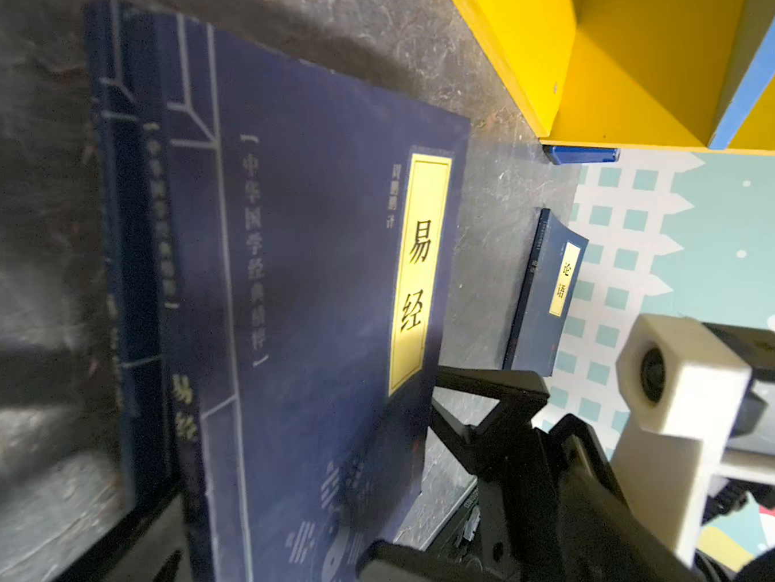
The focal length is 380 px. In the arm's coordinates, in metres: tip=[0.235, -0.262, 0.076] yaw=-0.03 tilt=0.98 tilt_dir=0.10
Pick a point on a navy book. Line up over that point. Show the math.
Navy book: at (306, 172)
Spot straight below the gripper: (300, 443)
Error right in the picture ≈ 0.009 m
Error up in the picture ≈ 0.069 m
Picture right, in the arm's axes = (cos(yaw), sin(yaw)) = (cos(-0.03), sin(-0.03)) = (1.000, -0.030)
Picture up, in the arm's axes = (-sin(yaw), cos(yaw)) = (0.030, 1.000)
Move = error right * picture right + error up * picture up = 0.009 * (1.000, -0.030) + 0.069 * (0.030, 1.000) = (0.011, 0.069) m
New position = tip + move = (0.235, -0.262) + (0.011, 0.069) = (0.246, -0.193) m
Length of the move = sqrt(0.011^2 + 0.069^2) = 0.070 m
Already lined up (within 0.02 m)? 0.070 >= 0.02, so no
